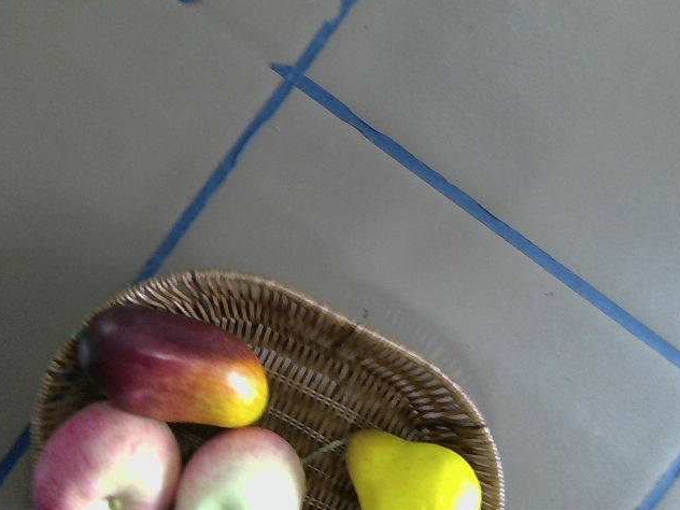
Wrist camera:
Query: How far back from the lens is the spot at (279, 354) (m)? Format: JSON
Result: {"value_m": 0.349}
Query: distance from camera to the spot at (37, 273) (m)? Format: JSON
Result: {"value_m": 0.359}
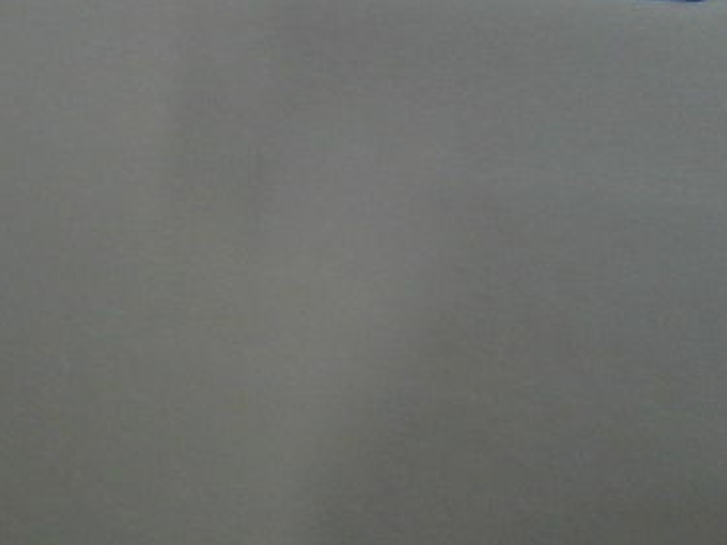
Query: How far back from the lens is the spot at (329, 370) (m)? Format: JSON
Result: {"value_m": 0.351}
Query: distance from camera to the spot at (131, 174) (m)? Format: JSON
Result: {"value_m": 0.371}
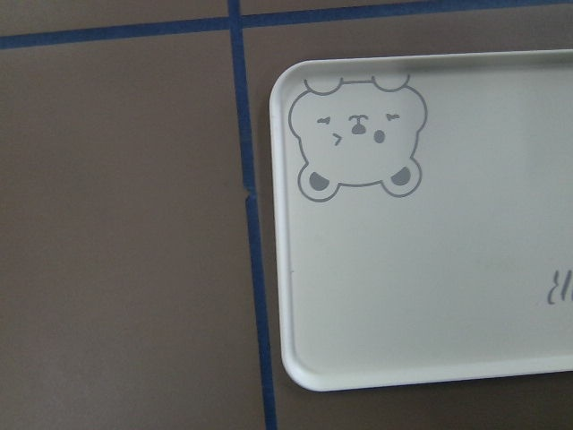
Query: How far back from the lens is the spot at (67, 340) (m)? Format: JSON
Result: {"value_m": 0.351}
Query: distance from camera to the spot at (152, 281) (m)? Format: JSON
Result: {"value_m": 0.349}
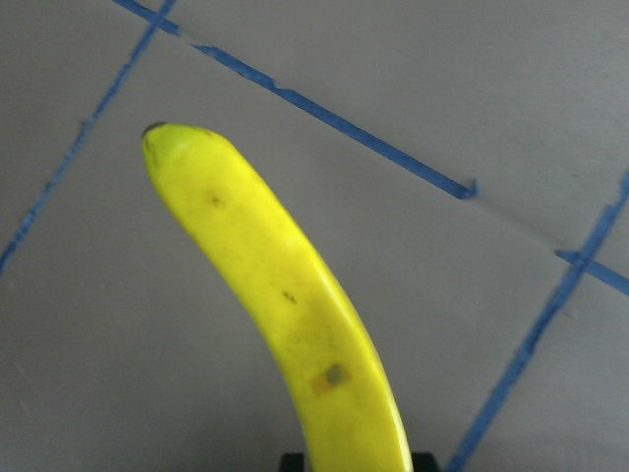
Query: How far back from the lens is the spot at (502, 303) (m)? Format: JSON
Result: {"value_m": 0.328}
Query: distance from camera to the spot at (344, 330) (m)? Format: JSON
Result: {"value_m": 0.134}
